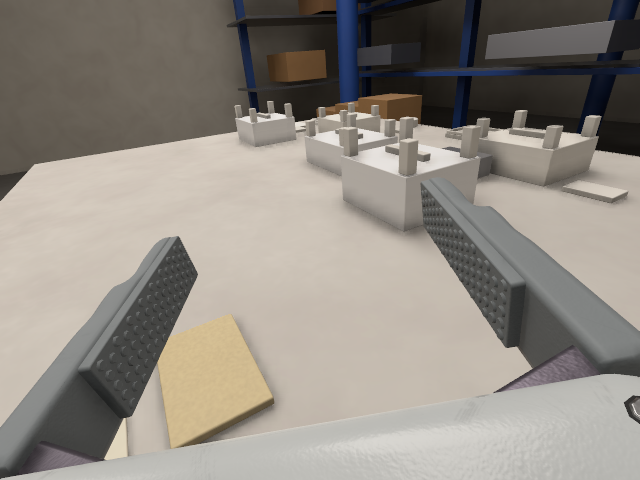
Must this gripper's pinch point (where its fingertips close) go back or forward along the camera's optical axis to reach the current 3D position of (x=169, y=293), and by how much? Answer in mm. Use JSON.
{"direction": "back", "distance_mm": 18}

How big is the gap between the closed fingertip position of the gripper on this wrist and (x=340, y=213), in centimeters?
53.9

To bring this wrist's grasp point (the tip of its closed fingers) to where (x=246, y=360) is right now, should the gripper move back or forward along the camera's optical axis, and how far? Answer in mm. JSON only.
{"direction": "forward", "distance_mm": 197}

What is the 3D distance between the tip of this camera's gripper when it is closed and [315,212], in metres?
0.55

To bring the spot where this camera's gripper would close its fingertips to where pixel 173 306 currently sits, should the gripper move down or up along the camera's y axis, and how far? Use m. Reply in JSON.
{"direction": "down", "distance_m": 0.030}

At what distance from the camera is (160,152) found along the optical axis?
4.426ft

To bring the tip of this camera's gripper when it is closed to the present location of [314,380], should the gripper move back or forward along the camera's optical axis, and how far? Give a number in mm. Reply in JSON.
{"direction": "forward", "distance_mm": 181}

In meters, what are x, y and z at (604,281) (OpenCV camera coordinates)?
(0.367, 0.054, 0.428)

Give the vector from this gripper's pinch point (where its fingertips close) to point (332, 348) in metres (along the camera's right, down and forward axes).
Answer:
(0.021, 0.122, 0.216)

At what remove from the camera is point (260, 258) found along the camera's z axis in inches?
21.41

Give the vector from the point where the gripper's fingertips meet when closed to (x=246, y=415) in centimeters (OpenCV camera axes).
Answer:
(-5.7, 15.9, 14.8)

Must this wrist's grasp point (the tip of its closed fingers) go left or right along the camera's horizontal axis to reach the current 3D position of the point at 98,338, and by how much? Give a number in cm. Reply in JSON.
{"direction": "left", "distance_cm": 5.5}

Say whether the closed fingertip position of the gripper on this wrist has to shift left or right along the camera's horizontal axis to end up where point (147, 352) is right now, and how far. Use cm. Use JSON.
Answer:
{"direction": "left", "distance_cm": 4.8}

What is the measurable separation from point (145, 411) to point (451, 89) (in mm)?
7952

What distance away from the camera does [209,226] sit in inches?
26.40

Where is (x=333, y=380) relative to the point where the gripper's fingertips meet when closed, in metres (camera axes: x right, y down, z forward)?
(0.021, 0.142, 0.180)

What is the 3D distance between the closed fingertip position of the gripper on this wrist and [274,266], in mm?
381

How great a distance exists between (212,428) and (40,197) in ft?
3.23

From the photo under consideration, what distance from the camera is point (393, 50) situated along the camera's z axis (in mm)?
3373

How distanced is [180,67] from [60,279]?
564.3cm
